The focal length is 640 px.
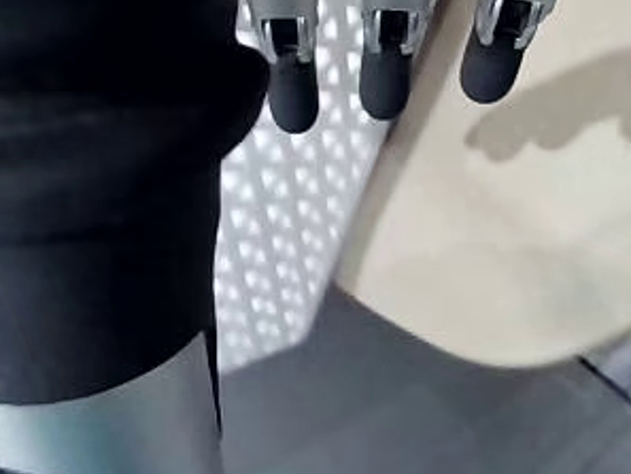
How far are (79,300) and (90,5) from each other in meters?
0.026

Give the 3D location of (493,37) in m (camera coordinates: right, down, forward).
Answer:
(0.040, -0.045, 0.141)

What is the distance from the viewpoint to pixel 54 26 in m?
0.047

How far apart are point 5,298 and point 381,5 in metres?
0.110

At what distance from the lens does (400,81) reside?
0.163 metres

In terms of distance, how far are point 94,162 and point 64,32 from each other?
0.010m

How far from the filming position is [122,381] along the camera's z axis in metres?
0.067

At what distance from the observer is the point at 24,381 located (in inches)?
2.53

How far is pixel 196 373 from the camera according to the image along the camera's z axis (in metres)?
0.074

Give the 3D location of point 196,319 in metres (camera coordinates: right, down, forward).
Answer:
(-0.013, 0.009, 0.071)

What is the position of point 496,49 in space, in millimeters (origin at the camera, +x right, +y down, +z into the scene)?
(42, -43, 144)

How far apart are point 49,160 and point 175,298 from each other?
2.0 centimetres

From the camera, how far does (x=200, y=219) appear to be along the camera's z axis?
65mm

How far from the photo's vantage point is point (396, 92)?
16.5 cm

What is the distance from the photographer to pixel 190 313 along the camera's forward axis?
0.228 ft

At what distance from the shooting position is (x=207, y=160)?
0.061m
